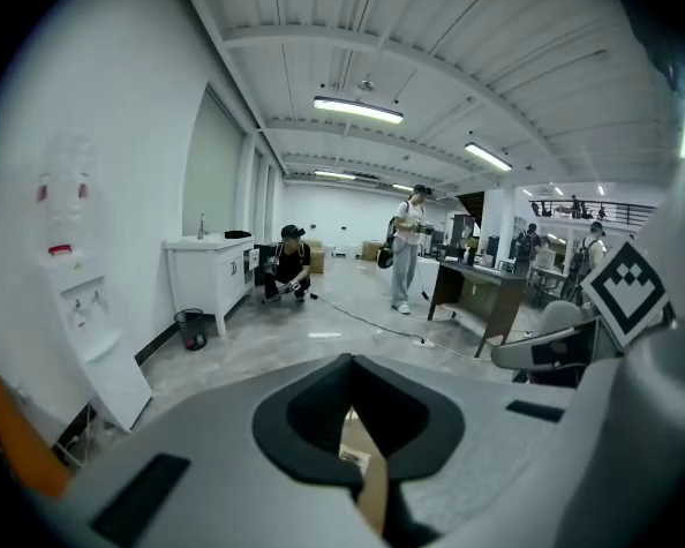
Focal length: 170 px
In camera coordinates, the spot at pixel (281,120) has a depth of 97.9 inches.
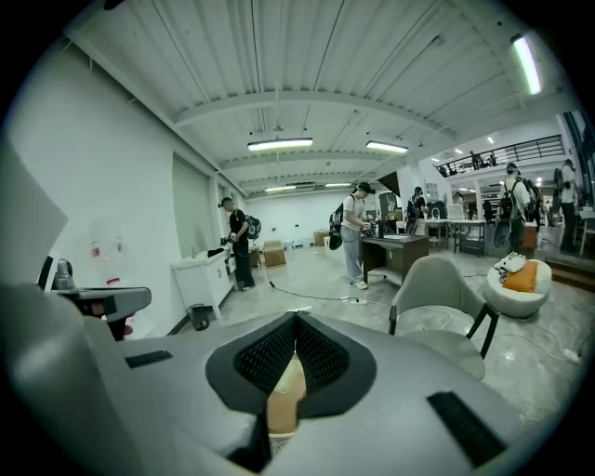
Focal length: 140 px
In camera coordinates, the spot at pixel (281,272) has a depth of 129.3 inches.
